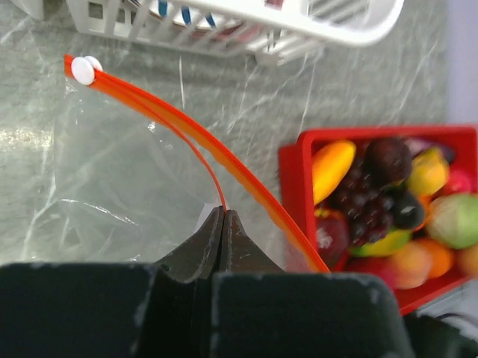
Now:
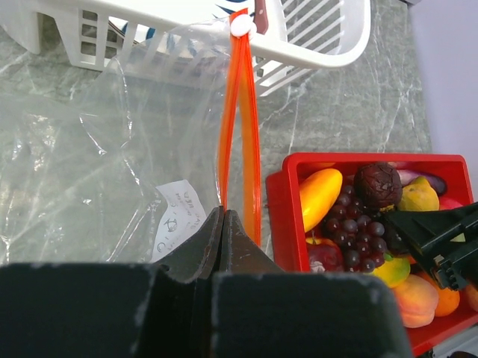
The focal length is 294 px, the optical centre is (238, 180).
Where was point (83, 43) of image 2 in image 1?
[90, 5]
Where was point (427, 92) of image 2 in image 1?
[450, 53]
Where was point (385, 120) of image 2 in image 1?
[402, 85]
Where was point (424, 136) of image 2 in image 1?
[439, 101]
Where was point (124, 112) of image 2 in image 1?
[135, 83]
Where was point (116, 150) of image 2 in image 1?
[131, 124]
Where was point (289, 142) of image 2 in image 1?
[303, 111]
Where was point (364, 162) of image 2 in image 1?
[378, 136]
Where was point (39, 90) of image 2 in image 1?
[46, 60]
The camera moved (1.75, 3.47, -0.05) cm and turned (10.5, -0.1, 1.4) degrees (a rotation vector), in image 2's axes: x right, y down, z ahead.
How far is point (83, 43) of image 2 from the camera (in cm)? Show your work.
In image 1: (90, 5)
Lens distortion: small
Corrected for the turn = (90, 5) rotated by (-10.5, 0.1, -1.4) degrees = (100, 75)
Disparity in y = 75 − 43 = 32 px
Pixels from centre = 75 − 180 = -105 px
Depth = (focal length × move down − pixels from centre × move ahead) / disparity = (294 × 3.47 − (-105) × (-0.05)) / 32 = (1020.18 − 5.25) / 32 = 1014.93 / 32 = 31.7 cm
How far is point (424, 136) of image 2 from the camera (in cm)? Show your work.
In image 1: (439, 101)
Lens distortion: small
Corrected for the turn = (439, 101) rotated by (-10.5, 0.1, -1.4) degrees = (432, 152)
Disparity in y = 152 − 136 = 16 px
Pixels from centre = 152 − 180 = -28 px
Depth = (focal length × move down − pixels from centre × move ahead) / disparity = (294 × 3.47 − (-28) × (-0.05)) / 16 = (1020.18 − 1.4) / 16 = 1018.78 / 16 = 63.7 cm
